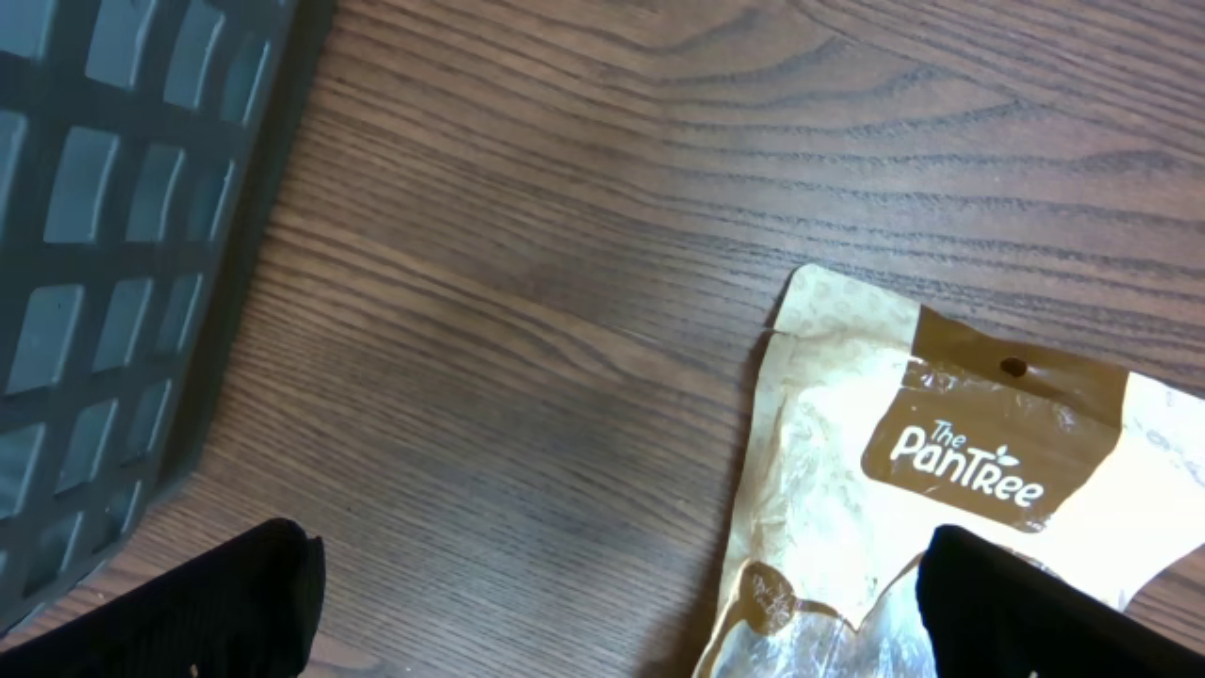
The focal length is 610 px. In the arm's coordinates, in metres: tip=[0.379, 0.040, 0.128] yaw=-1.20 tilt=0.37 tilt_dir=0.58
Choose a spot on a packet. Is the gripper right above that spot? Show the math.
Packet: pixel (931, 424)
Spot straight below the gripper: (631, 398)
Gap right in the image ≈ 0.100 m
Gap up in the image ≈ -0.003 m
Image right, in the arm's axes = (cos(yaw), sin(yaw)) = (cos(-1.20), sin(-1.20)) = (0.362, -0.932)
Image up, in the arm's axes = (-sin(yaw), cos(yaw)) = (0.932, 0.362)
Move = gap right · image right + gap up · image up = 0.100 · (0.362, -0.932) + (-0.003) · (0.932, 0.362) = (0.033, -0.094) m
Goal = tip + move = (0.379, 0.040) + (0.033, -0.094) = (0.412, -0.054) m
Distance to move = √(0.033² + (-0.094)²) = 0.100 m
Lined up (within 0.02 m)? 0.100 ≥ 0.02, so no
